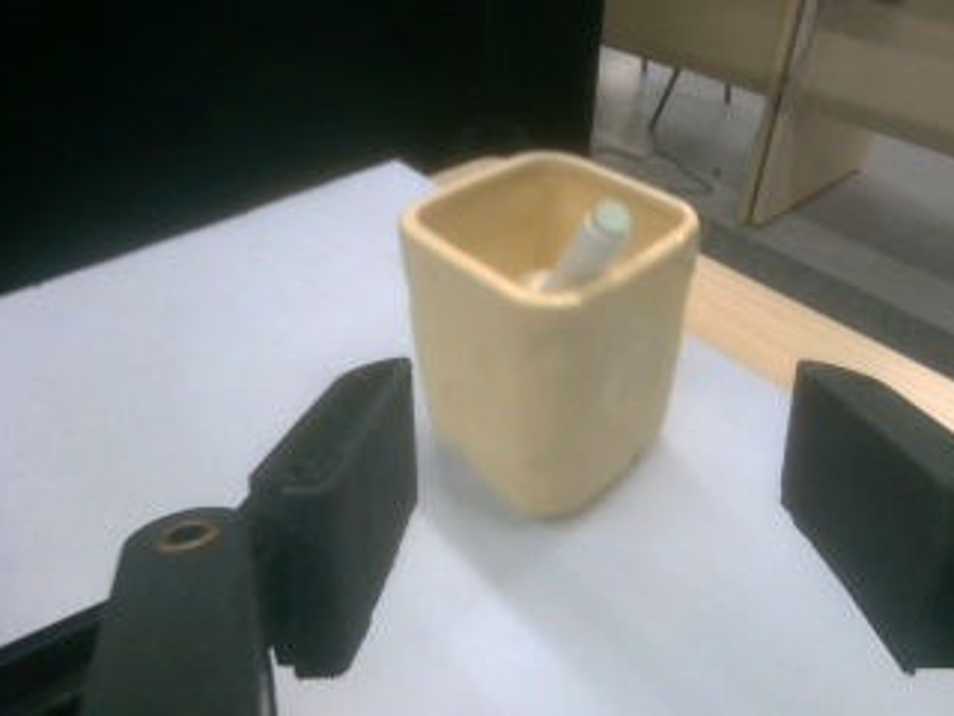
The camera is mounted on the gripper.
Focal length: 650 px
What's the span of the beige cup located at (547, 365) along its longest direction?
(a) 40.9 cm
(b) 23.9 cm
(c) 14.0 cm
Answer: c
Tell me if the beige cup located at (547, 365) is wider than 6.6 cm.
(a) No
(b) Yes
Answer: b
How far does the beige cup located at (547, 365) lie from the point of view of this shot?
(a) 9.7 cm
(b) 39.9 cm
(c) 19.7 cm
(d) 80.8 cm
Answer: c
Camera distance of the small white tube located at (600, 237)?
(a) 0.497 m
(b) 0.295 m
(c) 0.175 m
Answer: c
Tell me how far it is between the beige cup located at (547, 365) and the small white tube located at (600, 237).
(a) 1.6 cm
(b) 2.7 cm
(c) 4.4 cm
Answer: c
